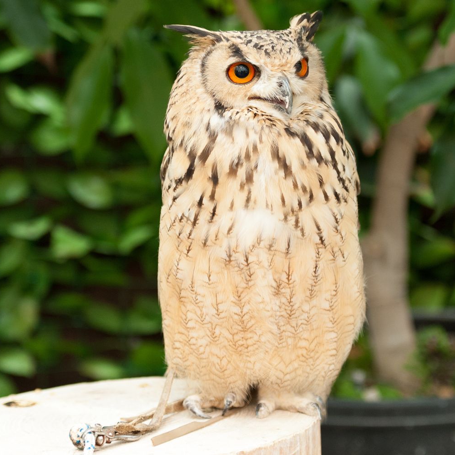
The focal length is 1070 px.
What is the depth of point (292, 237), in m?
1.109
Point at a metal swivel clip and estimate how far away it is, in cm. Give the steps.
Position in the image: (98, 436)
Edges: (69, 437), (140, 433)
Span in the image = √((140 - 69)² + (437 - 433)²) = 71 px
Real span ≈ 7.2 cm
Depth = focal length · real span / span in the image = 1070 · 7.2 / 71 = 108.5 cm
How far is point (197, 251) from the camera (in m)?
1.118
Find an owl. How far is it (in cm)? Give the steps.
Position in the image: (258, 225)
Edges: (255, 31), (264, 416)
Span in the image = √((264 - 255)² + (416 - 31)²) = 385 px
Real span ≈ 40.5 cm
Depth = focal length · real span / span in the image = 1070 · 40.5 / 385 = 112.6 cm
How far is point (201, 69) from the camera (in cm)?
112.1
